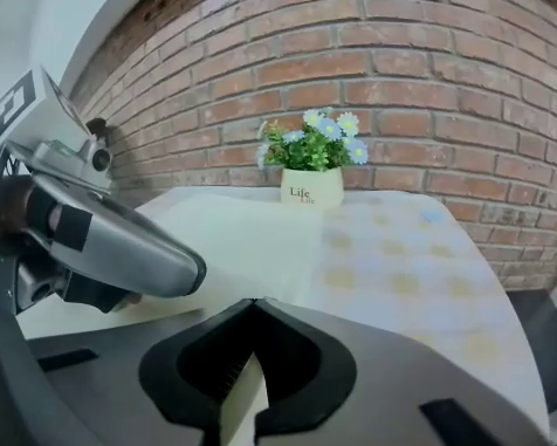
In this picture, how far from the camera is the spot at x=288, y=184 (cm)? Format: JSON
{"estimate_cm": 32.7}
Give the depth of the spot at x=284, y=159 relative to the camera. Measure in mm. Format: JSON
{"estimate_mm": 311}
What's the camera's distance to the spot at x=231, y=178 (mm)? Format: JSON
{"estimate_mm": 474}
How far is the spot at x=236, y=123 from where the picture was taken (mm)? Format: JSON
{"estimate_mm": 387}
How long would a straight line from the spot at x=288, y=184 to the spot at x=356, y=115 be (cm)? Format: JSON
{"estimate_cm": 19.8}
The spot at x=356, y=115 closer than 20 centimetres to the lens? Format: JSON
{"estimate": false}
